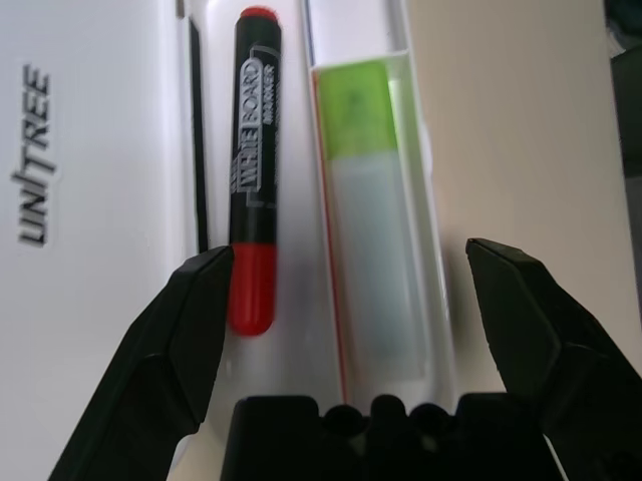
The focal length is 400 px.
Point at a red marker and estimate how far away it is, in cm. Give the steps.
Pixel: (254, 200)
Edges: (230, 170), (276, 171)
Size in pixels = √((276 - 230)² + (171 - 170)²) = 46 px
Physical size ≈ 1.7 cm
Depth = focal length × physical size / size in pixels = 400 × 1.7 / 46 = 14.8 cm
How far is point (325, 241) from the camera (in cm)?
14.4
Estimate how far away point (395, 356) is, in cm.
13.6
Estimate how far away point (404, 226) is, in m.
0.142
